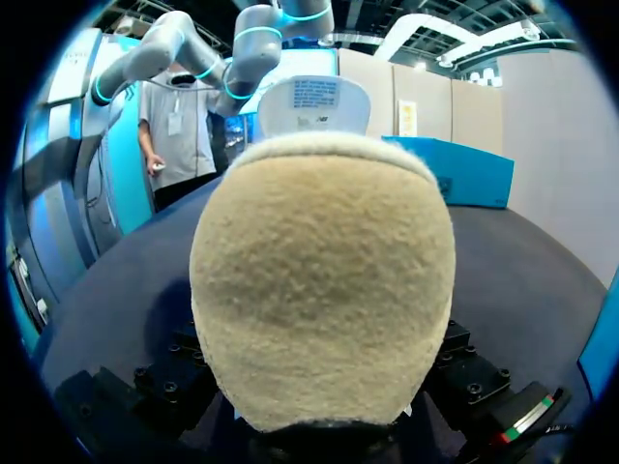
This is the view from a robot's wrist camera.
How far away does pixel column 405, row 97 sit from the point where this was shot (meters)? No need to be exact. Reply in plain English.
Roughly 1.7 m from the viewpoint.
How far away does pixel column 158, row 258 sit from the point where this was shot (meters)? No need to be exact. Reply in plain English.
Roughly 0.2 m from the viewpoint.
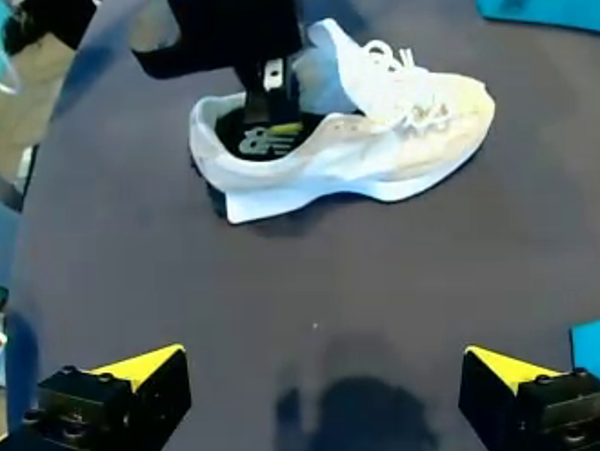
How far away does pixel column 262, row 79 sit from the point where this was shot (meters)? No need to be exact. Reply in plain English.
Roughly 0.2 m from the viewpoint.
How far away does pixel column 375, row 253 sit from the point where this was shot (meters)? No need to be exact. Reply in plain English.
Roughly 0.3 m from the viewpoint.
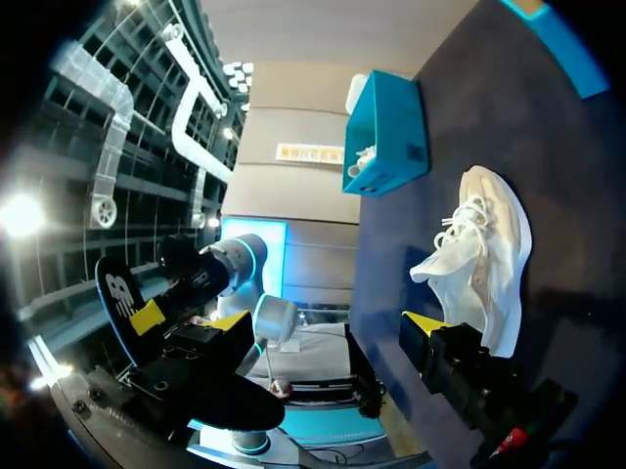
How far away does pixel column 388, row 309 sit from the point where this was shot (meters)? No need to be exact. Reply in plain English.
Roughly 0.6 m from the viewpoint.
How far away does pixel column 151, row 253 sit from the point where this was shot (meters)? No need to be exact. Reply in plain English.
Roughly 4.2 m from the viewpoint.
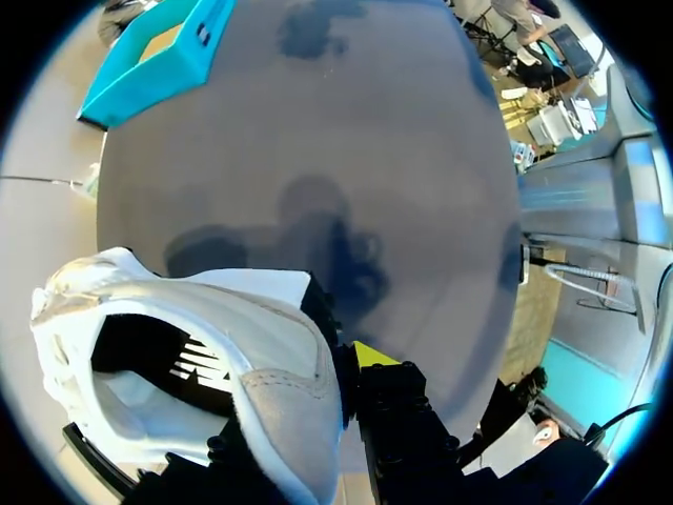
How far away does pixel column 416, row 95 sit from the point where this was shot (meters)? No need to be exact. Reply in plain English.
Roughly 0.3 m from the viewpoint.
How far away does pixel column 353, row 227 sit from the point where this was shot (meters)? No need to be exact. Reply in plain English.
Roughly 0.3 m from the viewpoint.
